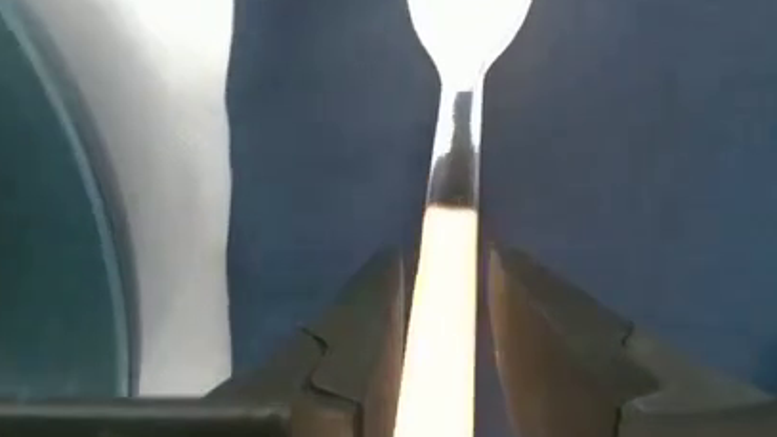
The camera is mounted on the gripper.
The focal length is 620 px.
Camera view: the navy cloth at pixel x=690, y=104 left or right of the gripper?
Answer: right
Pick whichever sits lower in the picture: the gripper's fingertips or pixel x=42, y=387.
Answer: pixel x=42, y=387
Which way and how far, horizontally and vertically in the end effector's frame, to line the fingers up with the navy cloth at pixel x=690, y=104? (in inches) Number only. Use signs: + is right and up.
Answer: 1.8, 1.0
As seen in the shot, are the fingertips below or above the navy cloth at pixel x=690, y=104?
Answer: below
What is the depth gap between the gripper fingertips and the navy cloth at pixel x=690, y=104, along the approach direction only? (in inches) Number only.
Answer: 0.6
